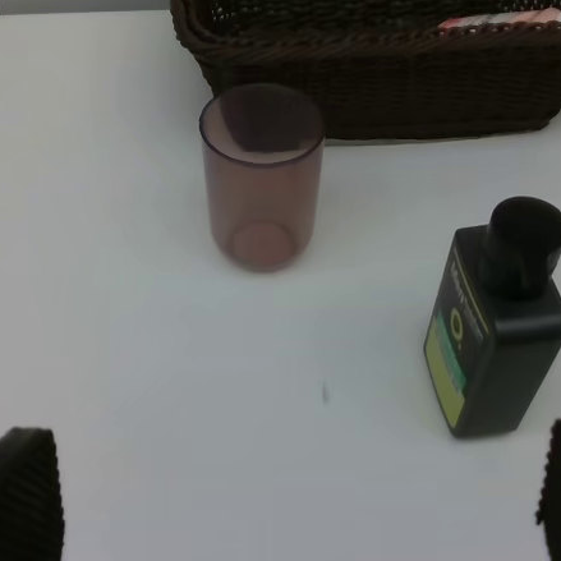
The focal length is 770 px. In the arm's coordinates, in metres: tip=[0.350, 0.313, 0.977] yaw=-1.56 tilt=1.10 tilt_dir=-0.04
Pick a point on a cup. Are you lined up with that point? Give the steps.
Cup: pixel (262, 174)
Going straight down, the gripper lands: below the picture
Offset right in the picture: about 0.007 m
Offset up in the picture: about 0.236 m
Picture right, in the arm's axes = (cos(yaw), sin(yaw)) = (cos(-1.56), sin(-1.56)) = (0.011, -1.000)
Picture up, in the arm's axes = (-sin(yaw), cos(yaw)) = (1.000, 0.011)
Move = offset right * picture right + offset up * picture up = 0.007 * (0.011, -1.000) + 0.236 * (1.000, 0.011) = (0.236, -0.004) m
Goal = tip + move = (0.350, 0.313) + (0.236, -0.004) = (0.586, 0.309) m
Distance to move = sqrt(0.236^2 + (-0.004)^2) = 0.236 m
Lined up (within 0.02 m)? 0.236 >= 0.02, so no
